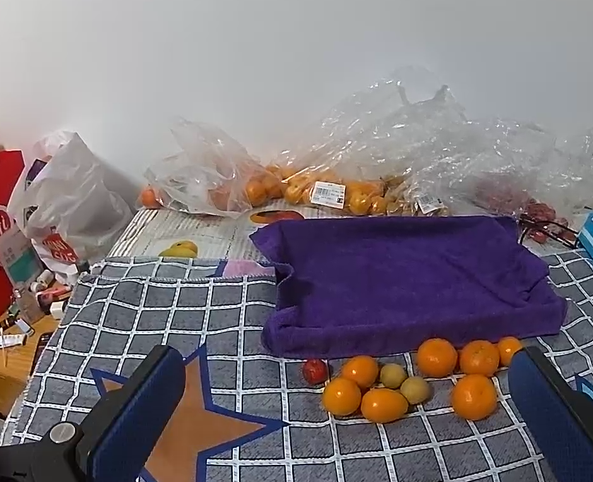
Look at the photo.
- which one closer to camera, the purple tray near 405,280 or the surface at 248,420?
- the surface at 248,420
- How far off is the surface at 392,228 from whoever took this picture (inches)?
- roughly 21.1 in
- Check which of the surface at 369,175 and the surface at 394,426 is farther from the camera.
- the surface at 369,175
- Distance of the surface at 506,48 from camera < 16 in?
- no
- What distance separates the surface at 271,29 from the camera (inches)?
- roughly 22.5 in
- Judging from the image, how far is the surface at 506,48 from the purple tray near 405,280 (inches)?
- roughly 18.0 in
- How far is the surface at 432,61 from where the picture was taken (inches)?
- roughly 22.8 in
